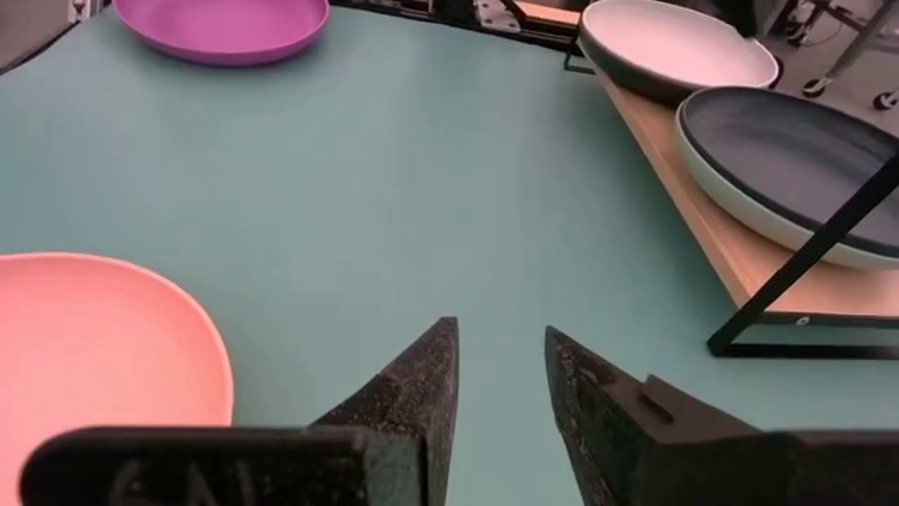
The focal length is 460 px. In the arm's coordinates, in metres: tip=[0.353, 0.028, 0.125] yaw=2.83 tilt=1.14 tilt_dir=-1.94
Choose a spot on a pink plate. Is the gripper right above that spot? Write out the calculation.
Pink plate: pixel (114, 356)
Spot straight below the gripper: (434, 501)
Error right in the picture ≈ -0.156 m
Error up in the picture ≈ 0.051 m
Picture right, in the arm's axes = (cos(yaw), sin(yaw)) = (cos(2.83), sin(2.83)) = (-0.952, 0.307)
Picture up, in the arm's axes = (-sin(yaw), cos(yaw)) = (-0.307, -0.952)
Move = error right × picture right + error up × picture up = -0.156 × (-0.952, 0.307) + 0.051 × (-0.307, -0.952) = (0.133, -0.096) m
New position = tip + move = (0.353, 0.028) + (0.133, -0.096) = (0.486, -0.068) m
Distance to move = √(0.133² + (-0.096)²) = 0.164 m
Lined up (within 0.02 m)? 0.164 ≥ 0.02, so no
